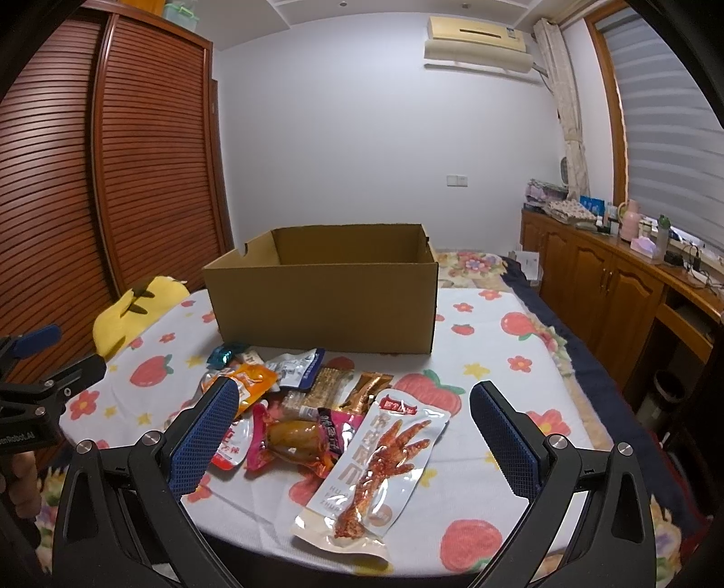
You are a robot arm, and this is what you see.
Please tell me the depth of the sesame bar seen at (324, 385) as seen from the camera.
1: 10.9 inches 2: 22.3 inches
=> 1: 10.9 inches
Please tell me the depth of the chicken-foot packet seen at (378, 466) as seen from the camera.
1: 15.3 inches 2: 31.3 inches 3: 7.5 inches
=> 3: 7.5 inches
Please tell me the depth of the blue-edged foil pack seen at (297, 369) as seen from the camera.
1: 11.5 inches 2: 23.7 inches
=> 1: 11.5 inches
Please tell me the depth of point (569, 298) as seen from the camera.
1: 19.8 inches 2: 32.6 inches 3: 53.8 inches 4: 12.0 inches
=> 3: 53.8 inches
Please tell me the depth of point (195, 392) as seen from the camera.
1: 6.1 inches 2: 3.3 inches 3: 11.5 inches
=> 3: 11.5 inches
